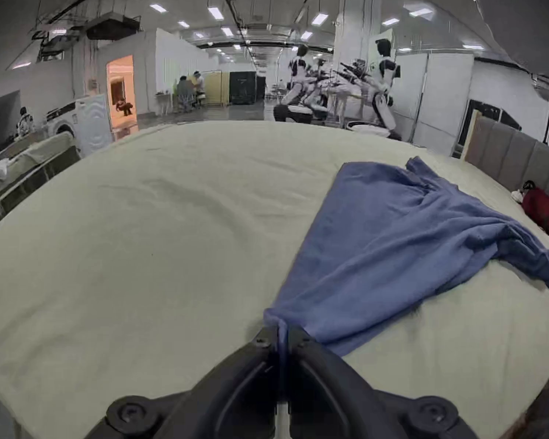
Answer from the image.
The spot at (318,296) appears at a camera distance of 142 mm.
Depth comparison of the spot at (240,337) and the spot at (132,232): the farther is the spot at (132,232).
The real-world distance between the spot at (150,319) and the spot at (214,140) is approximately 553 mm.
